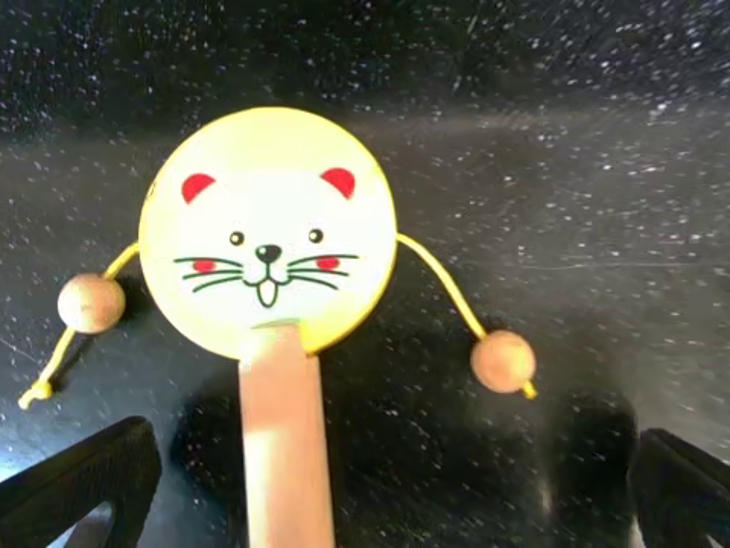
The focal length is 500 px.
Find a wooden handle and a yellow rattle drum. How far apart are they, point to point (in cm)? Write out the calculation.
Wooden handle: pixel (285, 442), depth ≈ 8.5 cm
Yellow rattle drum: pixel (271, 242), depth ≈ 9.3 cm
Gap across the image ≈ 3.5 cm
Depth gap = 9.3 − 8.5 = 0.8 cm
Total distance = √(gap across the image² + depth gap²) = √(3.5² + 0.8²) = 3.6 cm
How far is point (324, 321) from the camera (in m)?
0.093
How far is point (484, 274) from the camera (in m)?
0.107
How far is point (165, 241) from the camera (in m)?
0.092
